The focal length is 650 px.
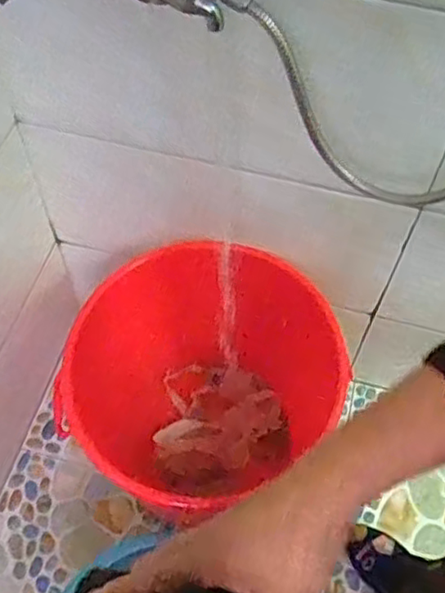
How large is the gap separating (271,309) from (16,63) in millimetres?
554

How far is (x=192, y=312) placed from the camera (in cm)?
111.6

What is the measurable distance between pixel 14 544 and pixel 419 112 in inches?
39.48

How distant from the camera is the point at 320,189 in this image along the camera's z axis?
35.53 inches

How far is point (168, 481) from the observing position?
4.144 ft

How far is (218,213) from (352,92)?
353mm

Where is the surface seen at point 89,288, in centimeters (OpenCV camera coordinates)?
(-25.8, -1.8, 128.4)

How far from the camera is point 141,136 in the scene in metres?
0.92

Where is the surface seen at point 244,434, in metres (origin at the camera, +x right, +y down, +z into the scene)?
(0.042, 0.261, 1.267)

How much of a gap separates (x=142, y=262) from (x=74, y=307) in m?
0.49

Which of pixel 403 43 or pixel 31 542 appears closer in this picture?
pixel 403 43

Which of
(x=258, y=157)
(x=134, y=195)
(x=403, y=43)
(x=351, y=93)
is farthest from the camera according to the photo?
(x=134, y=195)

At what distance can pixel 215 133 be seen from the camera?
86.5cm

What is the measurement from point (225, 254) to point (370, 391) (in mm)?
524

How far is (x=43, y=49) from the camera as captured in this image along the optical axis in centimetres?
82.1

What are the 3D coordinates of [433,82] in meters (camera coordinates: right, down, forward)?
(0.239, -0.242, 0.705)

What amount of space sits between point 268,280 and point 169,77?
399mm

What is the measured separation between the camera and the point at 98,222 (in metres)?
1.13

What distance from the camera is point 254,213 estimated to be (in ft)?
3.33

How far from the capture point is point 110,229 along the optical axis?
114.2cm

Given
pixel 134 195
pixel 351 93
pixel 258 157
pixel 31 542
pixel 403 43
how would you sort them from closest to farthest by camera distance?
pixel 403 43 < pixel 351 93 < pixel 258 157 < pixel 134 195 < pixel 31 542

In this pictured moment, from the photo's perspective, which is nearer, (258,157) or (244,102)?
(244,102)

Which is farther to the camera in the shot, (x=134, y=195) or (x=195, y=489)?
(x=195, y=489)
